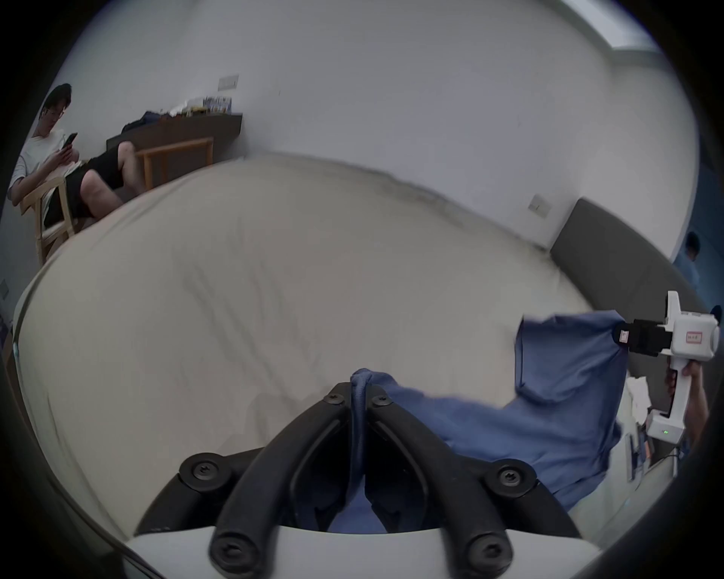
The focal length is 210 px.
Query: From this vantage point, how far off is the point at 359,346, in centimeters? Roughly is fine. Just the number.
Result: 24
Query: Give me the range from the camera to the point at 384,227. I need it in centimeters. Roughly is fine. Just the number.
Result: 52
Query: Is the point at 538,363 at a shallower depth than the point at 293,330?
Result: Nope.
